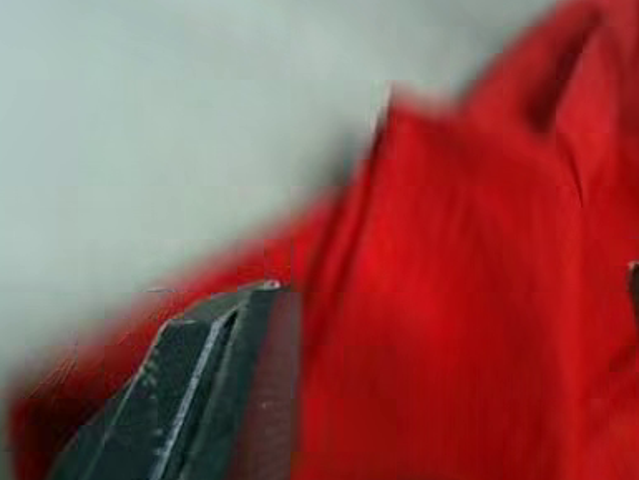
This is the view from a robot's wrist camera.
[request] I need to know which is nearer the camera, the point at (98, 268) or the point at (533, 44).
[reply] point at (98, 268)
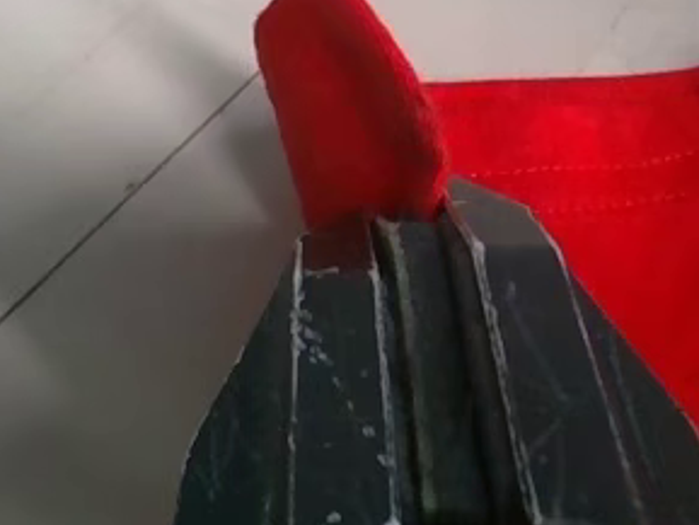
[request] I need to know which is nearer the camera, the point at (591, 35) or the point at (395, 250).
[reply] point at (395, 250)
